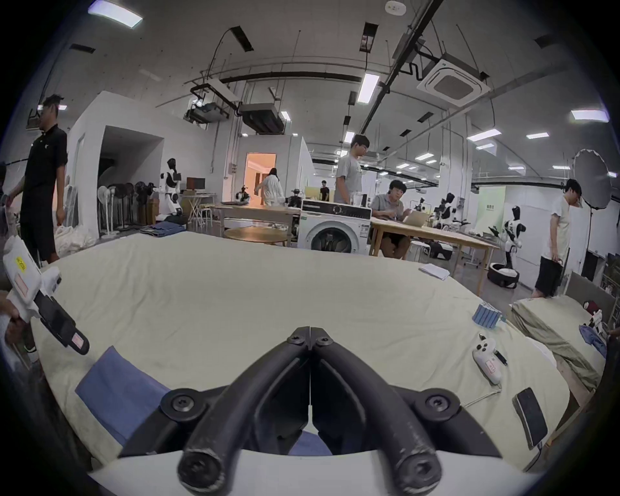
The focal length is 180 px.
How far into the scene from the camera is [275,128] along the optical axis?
515.2 cm

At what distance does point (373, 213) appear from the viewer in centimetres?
206.0

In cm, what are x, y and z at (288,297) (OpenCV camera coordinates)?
(-6.1, 14.2, 51.0)

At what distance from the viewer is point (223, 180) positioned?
5.440 m

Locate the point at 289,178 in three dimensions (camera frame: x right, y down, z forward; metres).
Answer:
(-0.713, -2.432, 6.050)

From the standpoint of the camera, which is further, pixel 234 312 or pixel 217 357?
pixel 234 312

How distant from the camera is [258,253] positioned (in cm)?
87.9

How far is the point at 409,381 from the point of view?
0.812 ft

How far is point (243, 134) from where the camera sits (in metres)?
5.624

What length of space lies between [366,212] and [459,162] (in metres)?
6.300

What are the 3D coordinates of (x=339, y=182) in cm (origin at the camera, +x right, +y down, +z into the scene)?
(32.5, -72.8, 195.0)

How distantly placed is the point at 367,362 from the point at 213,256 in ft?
2.371

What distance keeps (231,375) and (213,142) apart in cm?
693.4

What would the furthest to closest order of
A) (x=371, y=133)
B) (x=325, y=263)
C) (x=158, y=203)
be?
(x=371, y=133)
(x=158, y=203)
(x=325, y=263)

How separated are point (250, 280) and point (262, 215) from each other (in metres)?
1.112

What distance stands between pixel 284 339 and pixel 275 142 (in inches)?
264.64

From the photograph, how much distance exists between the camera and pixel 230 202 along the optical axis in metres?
1.777

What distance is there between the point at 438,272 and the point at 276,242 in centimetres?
137.7

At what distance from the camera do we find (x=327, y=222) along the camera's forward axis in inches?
57.81

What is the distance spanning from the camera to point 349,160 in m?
1.919

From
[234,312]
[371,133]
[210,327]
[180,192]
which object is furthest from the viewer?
[371,133]

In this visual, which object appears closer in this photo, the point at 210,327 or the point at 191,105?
the point at 210,327

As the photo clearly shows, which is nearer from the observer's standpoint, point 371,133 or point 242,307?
point 242,307
